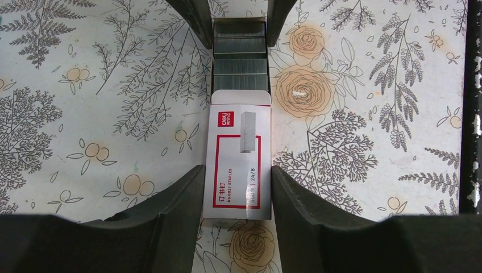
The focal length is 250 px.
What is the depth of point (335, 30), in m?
0.183
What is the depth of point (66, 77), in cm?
17.3
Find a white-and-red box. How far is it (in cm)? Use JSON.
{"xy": [238, 156], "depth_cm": 14.0}
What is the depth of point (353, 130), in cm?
16.1
